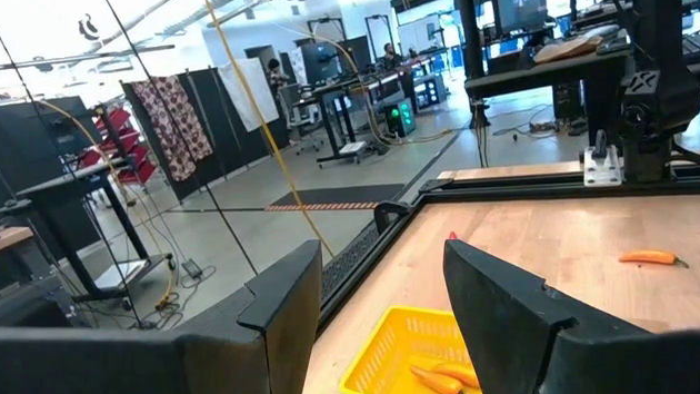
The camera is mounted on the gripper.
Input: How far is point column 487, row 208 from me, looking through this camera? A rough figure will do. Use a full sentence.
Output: From the lens, point column 487, row 208 is about 64 cm away.
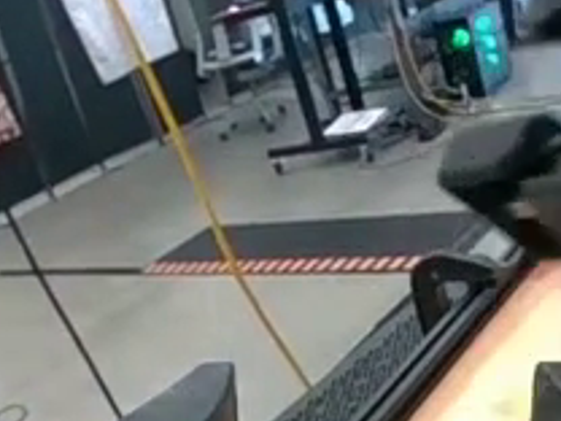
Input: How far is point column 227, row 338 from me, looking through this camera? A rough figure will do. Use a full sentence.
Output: From the lens, point column 227, row 338 is about 285 cm away.
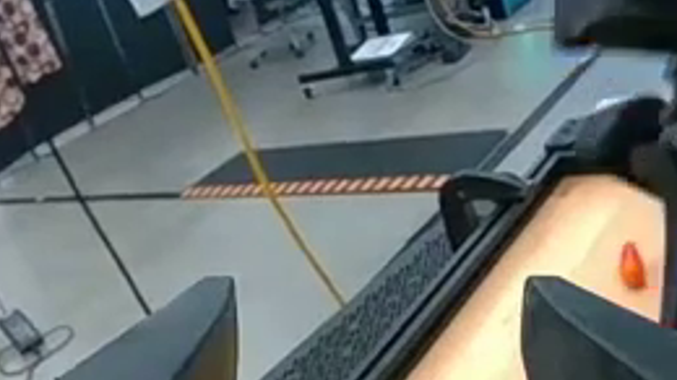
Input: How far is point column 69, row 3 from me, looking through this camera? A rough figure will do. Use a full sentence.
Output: From the lens, point column 69, row 3 is about 529 cm away.
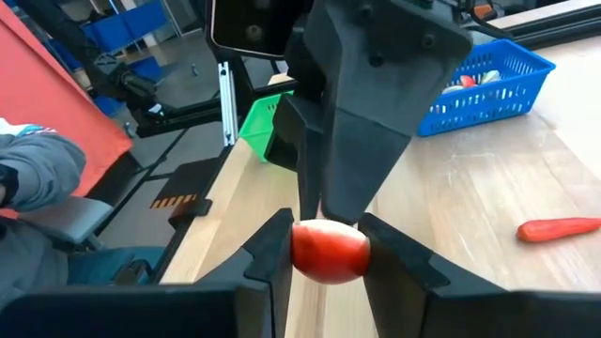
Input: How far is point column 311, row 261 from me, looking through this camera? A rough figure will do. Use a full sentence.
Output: From the lens, point column 311, row 261 is about 9 cm away.
